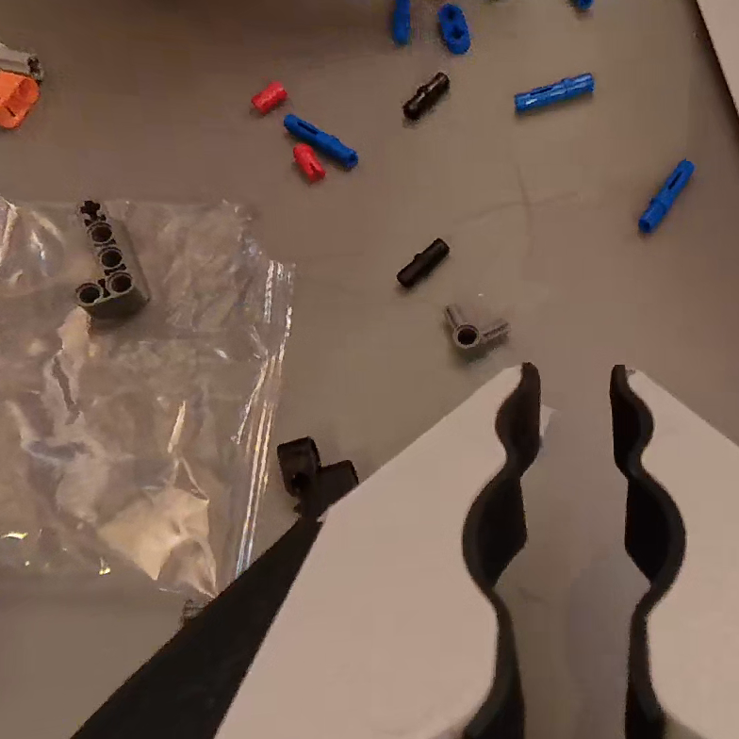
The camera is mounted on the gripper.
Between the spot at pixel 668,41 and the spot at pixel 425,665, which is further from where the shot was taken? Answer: the spot at pixel 668,41
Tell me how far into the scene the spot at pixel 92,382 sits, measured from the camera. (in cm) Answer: 22.5 centimeters
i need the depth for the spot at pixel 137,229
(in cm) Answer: 24.3 centimeters
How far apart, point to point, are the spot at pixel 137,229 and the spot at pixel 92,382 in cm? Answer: 4.6 centimeters
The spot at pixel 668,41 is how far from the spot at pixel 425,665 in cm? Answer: 22.0 centimeters
